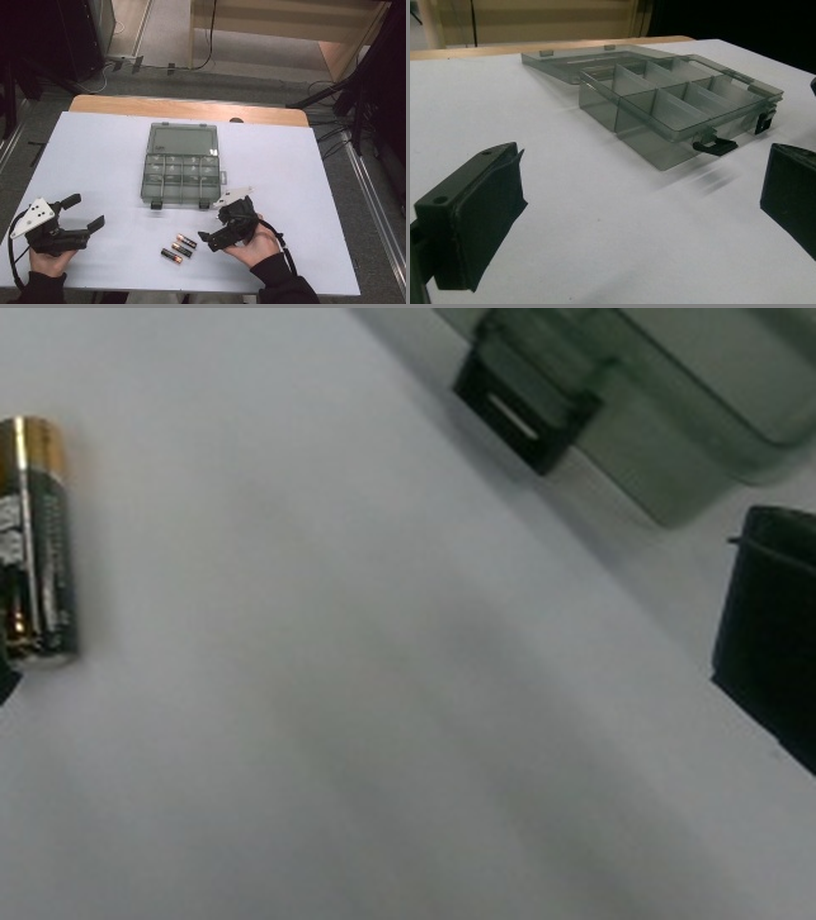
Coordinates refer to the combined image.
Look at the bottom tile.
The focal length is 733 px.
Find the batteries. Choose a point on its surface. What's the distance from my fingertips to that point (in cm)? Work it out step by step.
Where the fingertips would meet: at (362, 591), depth ≈ 11.2 cm
Batteries: at (28, 534), depth ≈ 13.8 cm
Forward = object depth − fingertip depth = 13.8 − 11.2 = 2.6 cm
Right of the fingertips ≈ -6.1 cm
Down from the fingertips ≈ -0.9 cm
Distance = √(forward² + right² + down²) = √(2.6² + (-6.1)² + (-0.9)²) = 6.7 cm
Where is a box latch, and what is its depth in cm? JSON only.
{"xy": [525, 389], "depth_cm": 13.2}
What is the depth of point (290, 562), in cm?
14.4
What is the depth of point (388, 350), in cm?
15.8
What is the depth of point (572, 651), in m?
0.135
